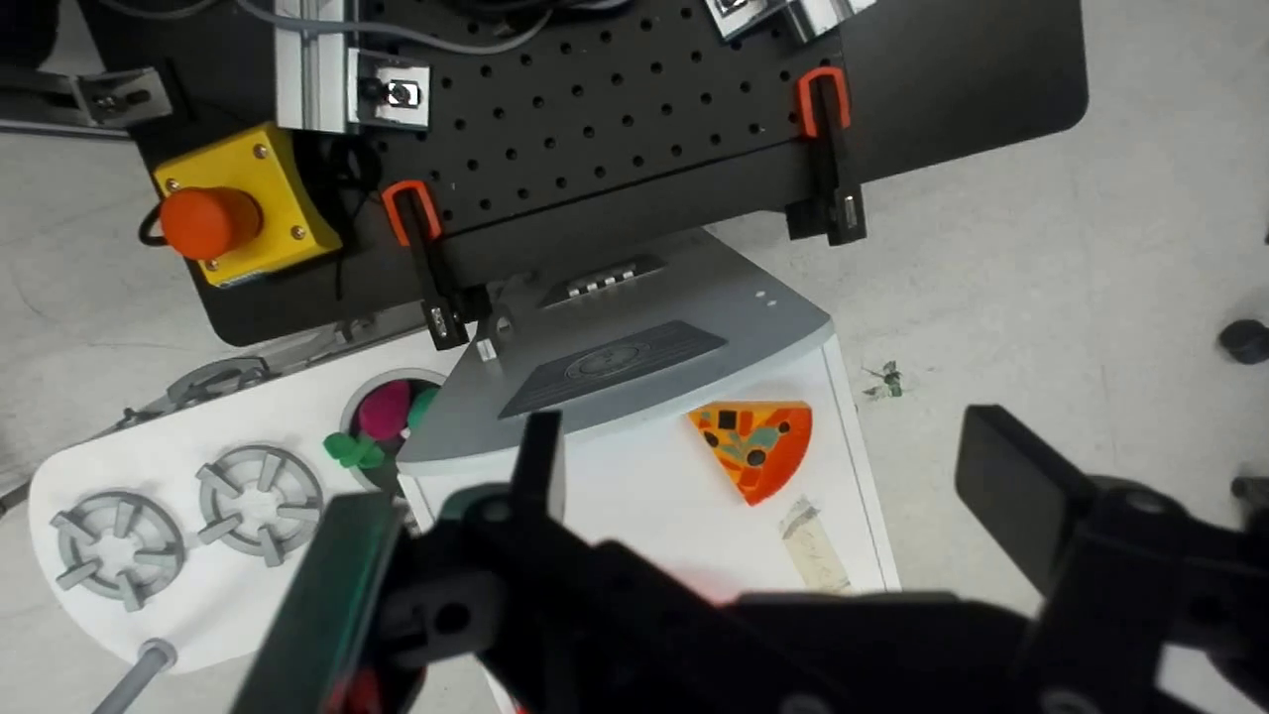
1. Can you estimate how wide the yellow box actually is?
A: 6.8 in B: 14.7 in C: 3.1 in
C
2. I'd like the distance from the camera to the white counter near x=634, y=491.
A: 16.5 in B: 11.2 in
A
